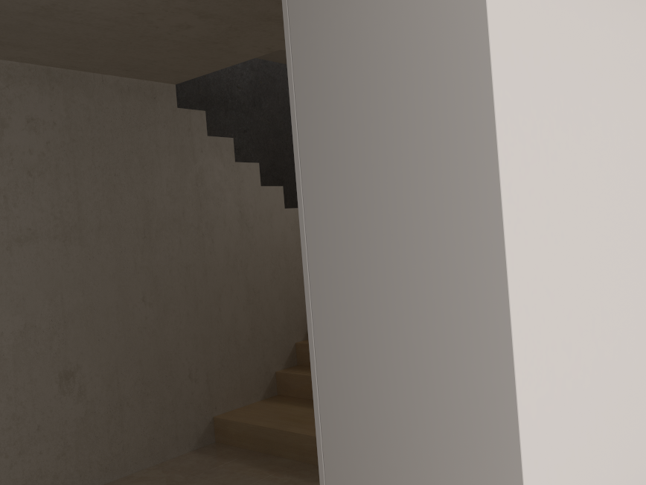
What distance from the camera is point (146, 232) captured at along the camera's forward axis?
427 centimetres

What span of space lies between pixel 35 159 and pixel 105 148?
46 centimetres

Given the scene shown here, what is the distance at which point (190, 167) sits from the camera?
457cm

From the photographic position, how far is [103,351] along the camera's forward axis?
399 centimetres

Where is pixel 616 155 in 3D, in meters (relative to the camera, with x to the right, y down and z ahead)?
(0.93, -0.28, 2.11)

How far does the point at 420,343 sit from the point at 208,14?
7.17 ft

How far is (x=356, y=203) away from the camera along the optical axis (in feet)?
5.62

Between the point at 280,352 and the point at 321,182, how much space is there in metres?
3.56

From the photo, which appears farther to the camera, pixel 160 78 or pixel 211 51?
pixel 160 78

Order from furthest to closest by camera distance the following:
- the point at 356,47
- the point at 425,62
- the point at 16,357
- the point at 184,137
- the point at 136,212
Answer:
the point at 184,137, the point at 136,212, the point at 16,357, the point at 356,47, the point at 425,62

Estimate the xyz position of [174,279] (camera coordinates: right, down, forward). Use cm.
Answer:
(-100, 25, 442)

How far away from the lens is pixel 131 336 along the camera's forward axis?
13.6ft

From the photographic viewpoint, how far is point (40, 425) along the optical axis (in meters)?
3.67

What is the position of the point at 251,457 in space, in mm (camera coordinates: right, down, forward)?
(-464, 1382, 4261)

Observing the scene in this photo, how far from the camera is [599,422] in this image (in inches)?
73.3

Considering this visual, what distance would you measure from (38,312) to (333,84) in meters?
2.67

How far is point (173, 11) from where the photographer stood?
10.1 ft

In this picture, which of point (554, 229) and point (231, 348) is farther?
point (231, 348)

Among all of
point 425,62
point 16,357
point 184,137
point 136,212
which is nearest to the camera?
point 425,62

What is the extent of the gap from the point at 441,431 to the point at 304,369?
11.8 feet

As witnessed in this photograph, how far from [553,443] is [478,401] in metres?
0.24

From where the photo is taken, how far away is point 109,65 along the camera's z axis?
3883mm

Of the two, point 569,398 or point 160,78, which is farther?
point 160,78
